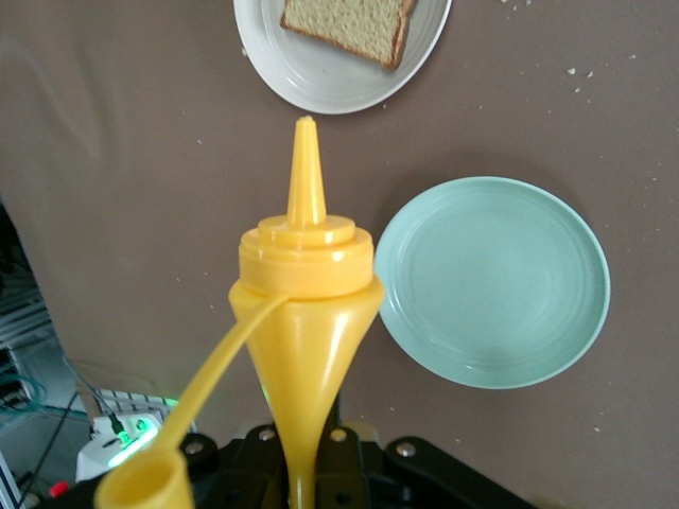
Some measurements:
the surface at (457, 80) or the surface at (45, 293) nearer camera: surface at (457, 80)
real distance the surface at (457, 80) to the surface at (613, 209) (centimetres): 16.3
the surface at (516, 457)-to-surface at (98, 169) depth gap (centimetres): 11.6
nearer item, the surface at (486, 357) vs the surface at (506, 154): surface at (506, 154)
